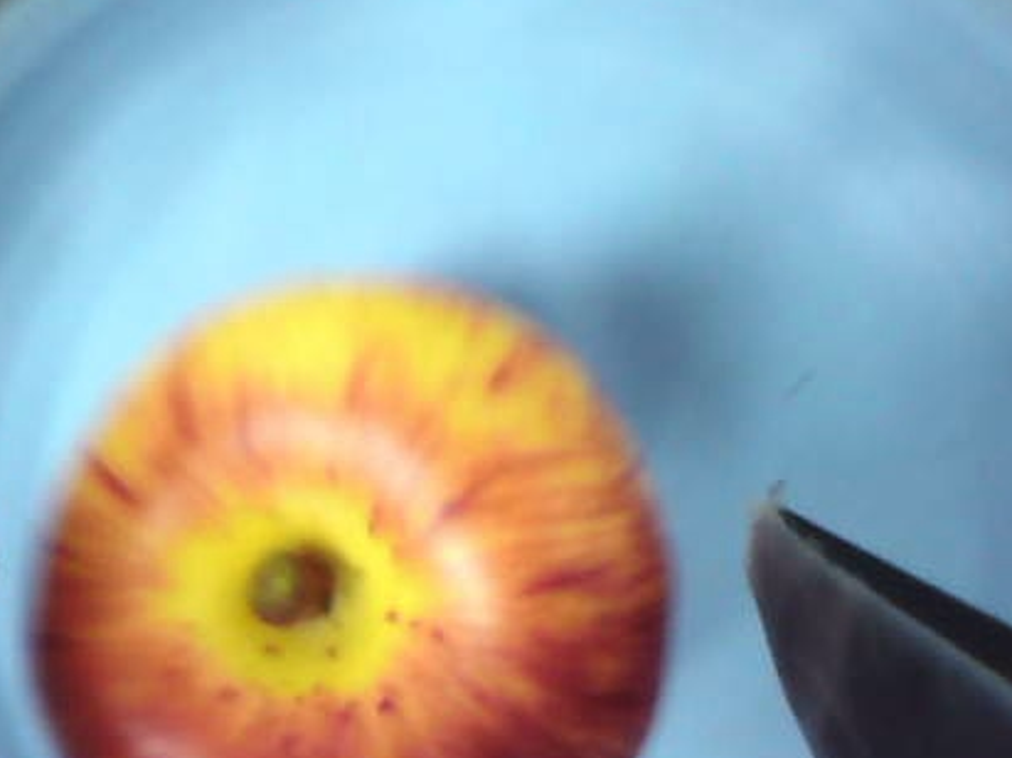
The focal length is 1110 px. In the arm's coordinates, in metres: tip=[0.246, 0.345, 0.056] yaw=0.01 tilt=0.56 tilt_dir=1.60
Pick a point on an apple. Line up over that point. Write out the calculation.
Apple: at (348, 616)
Spot straight below the gripper: (382, 533)
Gap right in the image ≈ -0.003 m
Gap up in the image ≈ -0.008 m
Image right, in the arm's axes = (cos(yaw), sin(yaw)) = (cos(0.01), sin(0.01)) = (1.000, 0.010)
Image up, in the arm's axes = (-sin(yaw), cos(yaw)) = (-0.010, 1.000)
Move = gap right × image right + gap up × image up = -0.003 × (1.000, 0.010) + (-0.008) × (-0.010, 1.000) = (-0.003, -0.008) m
Goal = tip + move = (0.246, 0.345) + (-0.003, -0.008) = (0.243, 0.337) m
Length of the move = √((-0.003)² + (-0.008)²) = 0.009 m
Lined up before moving (within 0.02 m)? 0.009 < 0.02, so yes
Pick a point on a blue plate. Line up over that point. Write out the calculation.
Blue plate: at (658, 79)
Spot straight below the gripper: (382, 533)
Gap right in the image ≈ 0.044 m
Gap up in the image ≈ 0.072 m
Image right, in the arm's axes = (cos(yaw), sin(yaw)) = (cos(0.01), sin(0.01)) = (1.000, 0.010)
Image up, in the arm's axes = (-sin(yaw), cos(yaw)) = (-0.010, 1.000)
Move = gap right × image right + gap up × image up = 0.044 × (1.000, 0.010) + 0.072 × (-0.010, 1.000) = (0.043, 0.072) m
Goal = tip + move = (0.246, 0.345) + (0.043, 0.072) = (0.289, 0.417) m
Length of the move = √(0.043² + 0.072²) = 0.084 m
Lined up before moving (within 0.02 m)? 0.084 ≥ 0.02, so no
